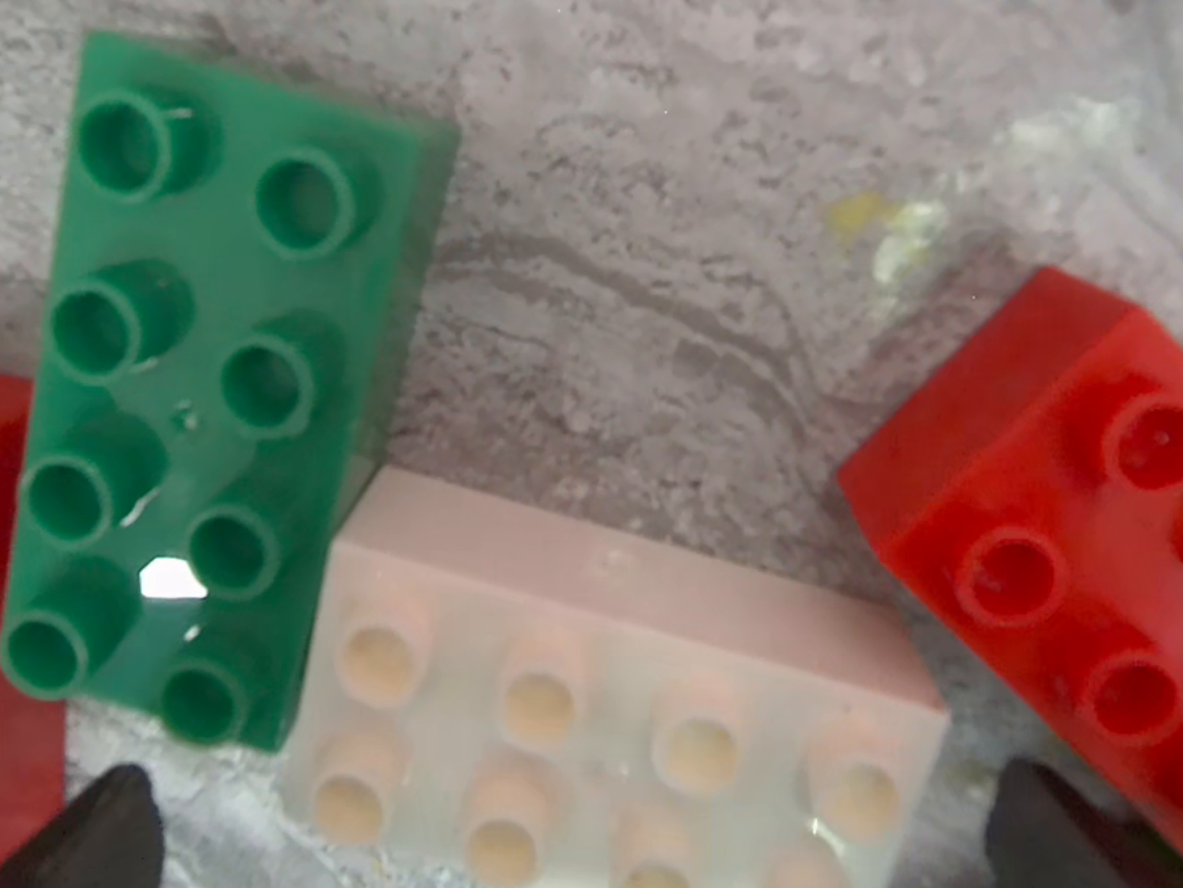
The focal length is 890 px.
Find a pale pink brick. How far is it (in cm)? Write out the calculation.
Position in the image: (614, 714)
Edge pixels: (315, 640), (912, 813)
Apparent size = sqrt((912 - 315)**2 + (813 - 640)**2) = 622 px
Actual size ~ 6.2 cm
Distance = focal length * actual size / apparent size = 890 * 6.2 / 622 = 8.9 cm
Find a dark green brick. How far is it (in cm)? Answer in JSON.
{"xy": [234, 386], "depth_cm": 8.1}
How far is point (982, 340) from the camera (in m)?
0.095
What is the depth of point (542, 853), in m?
0.090
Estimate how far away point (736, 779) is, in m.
0.088
